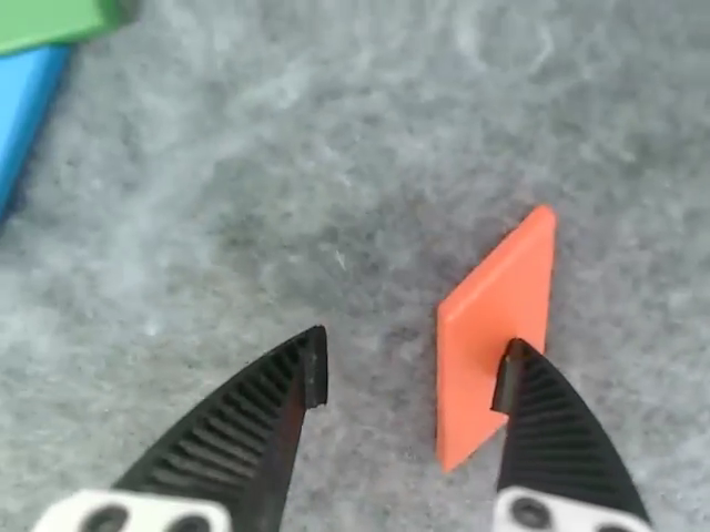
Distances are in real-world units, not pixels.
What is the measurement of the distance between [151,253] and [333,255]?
0.139 feet

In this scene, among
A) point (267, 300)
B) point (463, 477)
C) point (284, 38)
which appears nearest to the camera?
point (284, 38)

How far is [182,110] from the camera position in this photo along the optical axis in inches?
4.17

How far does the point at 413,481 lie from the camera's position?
5.76 inches

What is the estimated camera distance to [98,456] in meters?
0.140

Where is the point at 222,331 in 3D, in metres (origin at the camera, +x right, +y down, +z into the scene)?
(-0.032, 0.018, 0.126)

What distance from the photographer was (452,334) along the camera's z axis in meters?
0.121

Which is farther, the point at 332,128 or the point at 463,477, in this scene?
the point at 463,477

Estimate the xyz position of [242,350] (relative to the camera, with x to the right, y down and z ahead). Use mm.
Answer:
(-27, 23, 128)

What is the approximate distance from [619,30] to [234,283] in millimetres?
99

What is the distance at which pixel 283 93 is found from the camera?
4.14 inches

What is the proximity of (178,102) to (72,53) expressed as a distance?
2.2 centimetres

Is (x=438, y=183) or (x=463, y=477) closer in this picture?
(x=438, y=183)

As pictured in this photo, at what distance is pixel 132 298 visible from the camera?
0.122 meters

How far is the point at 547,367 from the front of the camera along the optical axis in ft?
0.360

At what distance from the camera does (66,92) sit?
0.104 m

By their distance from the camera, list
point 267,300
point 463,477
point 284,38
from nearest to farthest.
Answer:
point 284,38 < point 267,300 < point 463,477

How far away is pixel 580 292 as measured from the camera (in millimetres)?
124

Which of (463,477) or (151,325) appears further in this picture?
(463,477)

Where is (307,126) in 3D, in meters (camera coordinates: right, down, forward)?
(-0.009, -0.029, 0.108)

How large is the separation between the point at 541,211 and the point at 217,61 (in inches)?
3.04

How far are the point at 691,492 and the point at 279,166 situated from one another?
0.155m

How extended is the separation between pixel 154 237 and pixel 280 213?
2.9 centimetres
